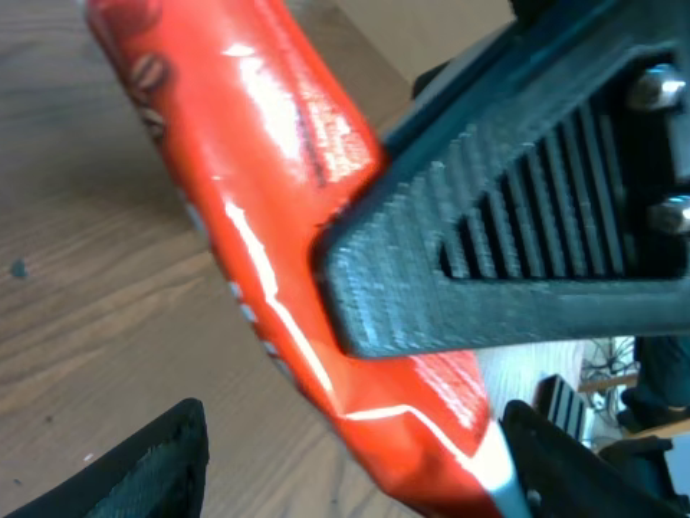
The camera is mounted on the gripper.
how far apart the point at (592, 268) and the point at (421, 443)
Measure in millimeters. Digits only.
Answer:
42
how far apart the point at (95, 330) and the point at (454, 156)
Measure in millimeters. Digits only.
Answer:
356
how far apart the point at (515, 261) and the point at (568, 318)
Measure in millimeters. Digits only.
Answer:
12
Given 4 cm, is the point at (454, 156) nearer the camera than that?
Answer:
no
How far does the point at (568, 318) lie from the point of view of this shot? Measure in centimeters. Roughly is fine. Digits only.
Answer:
7
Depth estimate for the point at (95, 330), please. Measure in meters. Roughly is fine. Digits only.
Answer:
0.35
